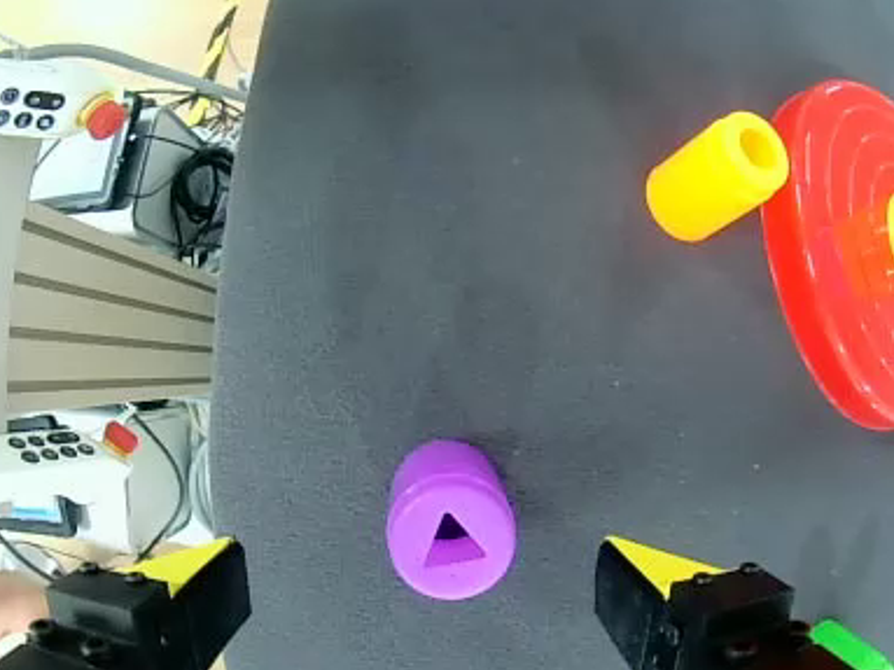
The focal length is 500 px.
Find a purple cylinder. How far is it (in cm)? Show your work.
Pixel: (451, 519)
Edges: (388, 520), (514, 520)
Span in the image = 514 - 388 = 126 px
True span ~ 2.9 cm
Depth = focal length * true span / span in the image = 500 * 2.9 / 126 = 11.5 cm
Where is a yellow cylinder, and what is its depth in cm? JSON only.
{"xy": [731, 166], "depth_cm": 11.3}
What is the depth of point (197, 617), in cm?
8.0
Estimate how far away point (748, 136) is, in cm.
11.3
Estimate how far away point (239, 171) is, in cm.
16.7
